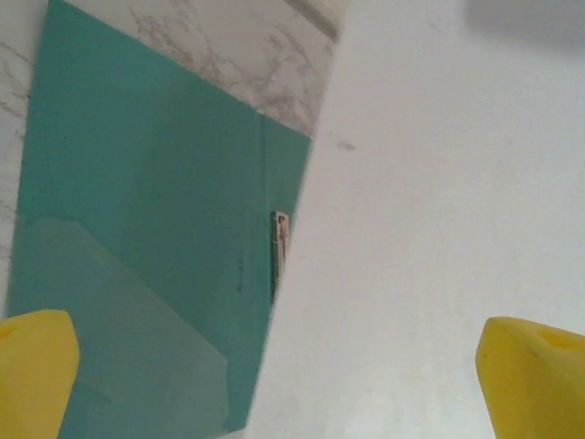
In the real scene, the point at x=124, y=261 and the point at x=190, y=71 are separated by 18 centimetres, point to point.
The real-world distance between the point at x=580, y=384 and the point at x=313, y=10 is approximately 64 centimetres.
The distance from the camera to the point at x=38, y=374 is 8 centimetres.
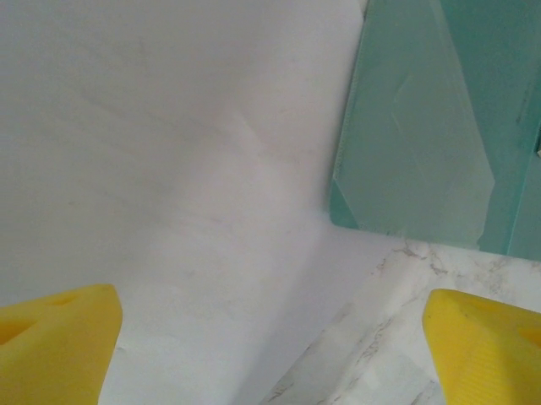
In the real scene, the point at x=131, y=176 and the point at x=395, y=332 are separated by 22 centimetres, point to point.
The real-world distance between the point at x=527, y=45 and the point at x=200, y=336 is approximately 35 centimetres.
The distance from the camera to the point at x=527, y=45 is 28 centimetres.
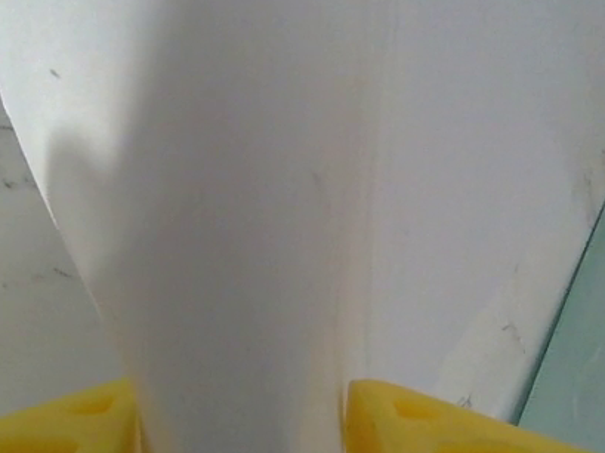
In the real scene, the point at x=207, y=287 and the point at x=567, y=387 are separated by 21 centimetres, point to point.
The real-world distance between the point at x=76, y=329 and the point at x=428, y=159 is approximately 12 centimetres.
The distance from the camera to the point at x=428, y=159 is 18 centimetres.
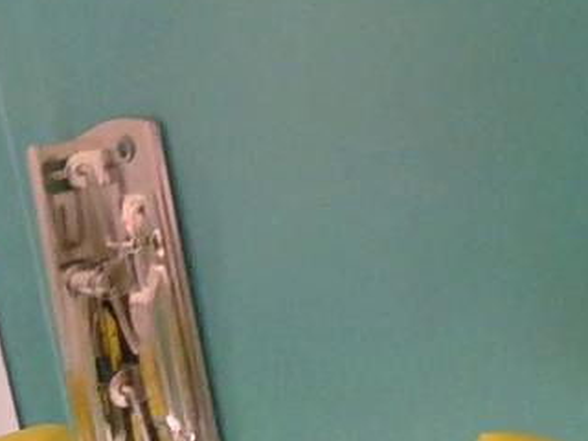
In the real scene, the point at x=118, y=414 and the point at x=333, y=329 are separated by 6 centimetres, point to point.
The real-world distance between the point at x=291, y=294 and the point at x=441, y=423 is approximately 4 centimetres.
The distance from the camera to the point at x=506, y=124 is 11 centimetres.
